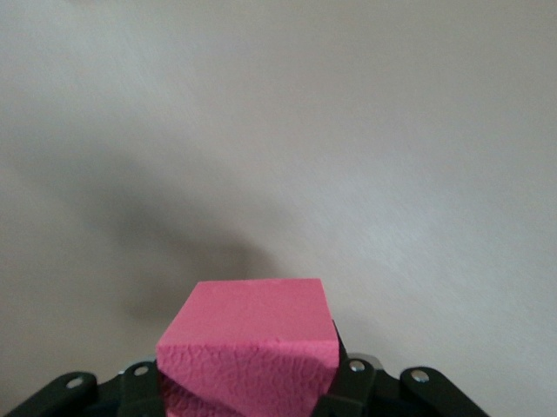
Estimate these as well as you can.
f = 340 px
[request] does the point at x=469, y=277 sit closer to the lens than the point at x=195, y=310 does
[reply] no
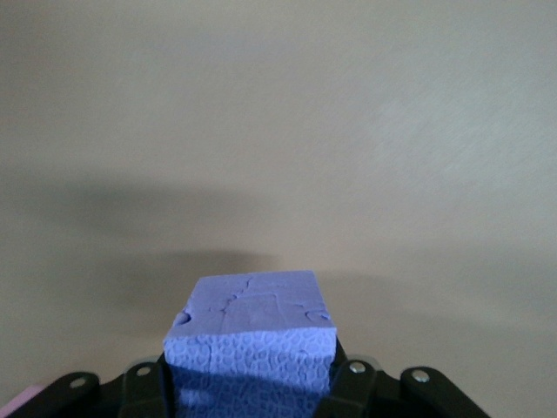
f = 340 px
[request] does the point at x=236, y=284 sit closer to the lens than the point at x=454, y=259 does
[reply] yes
